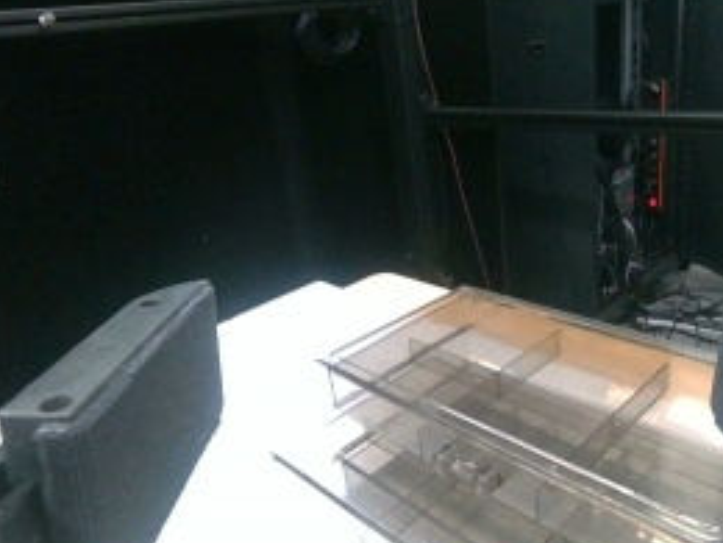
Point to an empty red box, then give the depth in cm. empty red box not found
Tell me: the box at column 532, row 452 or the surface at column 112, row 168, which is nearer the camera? box at column 532, row 452
